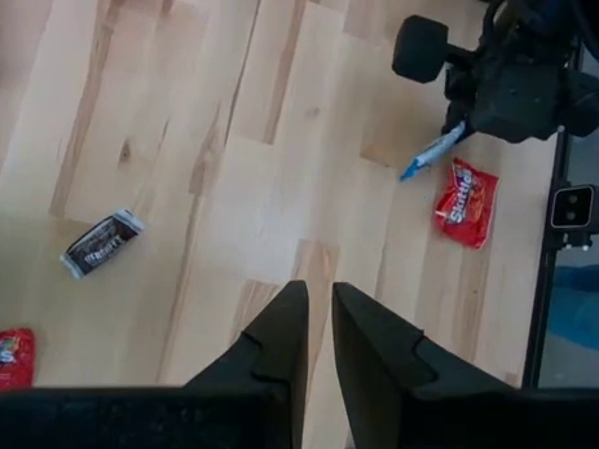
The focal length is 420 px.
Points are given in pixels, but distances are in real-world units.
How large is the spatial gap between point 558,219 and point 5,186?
1.755ft

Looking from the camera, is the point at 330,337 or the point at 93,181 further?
the point at 330,337

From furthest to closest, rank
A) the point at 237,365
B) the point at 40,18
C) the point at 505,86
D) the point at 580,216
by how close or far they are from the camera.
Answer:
the point at 580,216, the point at 40,18, the point at 505,86, the point at 237,365

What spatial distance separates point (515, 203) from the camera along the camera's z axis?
1.528 ft

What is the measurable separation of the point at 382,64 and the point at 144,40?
0.235 metres

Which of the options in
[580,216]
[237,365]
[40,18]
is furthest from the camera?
[580,216]

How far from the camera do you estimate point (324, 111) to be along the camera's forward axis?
0.415 m

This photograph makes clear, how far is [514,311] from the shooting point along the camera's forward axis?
45.6 cm

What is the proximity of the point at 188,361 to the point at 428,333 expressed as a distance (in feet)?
0.781

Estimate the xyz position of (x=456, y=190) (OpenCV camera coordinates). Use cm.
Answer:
(15.7, -3.4, 42.7)

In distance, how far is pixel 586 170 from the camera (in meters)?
1.532

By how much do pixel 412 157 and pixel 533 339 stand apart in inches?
9.42

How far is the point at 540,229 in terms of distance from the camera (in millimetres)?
472

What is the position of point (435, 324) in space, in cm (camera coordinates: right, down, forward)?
(13.8, 10.1, 43.1)

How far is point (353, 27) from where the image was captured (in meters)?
0.430

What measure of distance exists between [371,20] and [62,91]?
307 millimetres

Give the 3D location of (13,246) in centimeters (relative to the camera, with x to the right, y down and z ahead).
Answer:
(-23.7, 1.8, 33.5)

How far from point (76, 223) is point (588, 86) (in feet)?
1.434

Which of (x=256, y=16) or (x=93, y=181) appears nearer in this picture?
(x=93, y=181)

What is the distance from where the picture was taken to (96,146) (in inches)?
14.09

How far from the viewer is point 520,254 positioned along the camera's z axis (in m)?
0.463

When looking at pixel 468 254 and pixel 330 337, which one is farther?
pixel 468 254

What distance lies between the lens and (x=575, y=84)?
1.114 feet
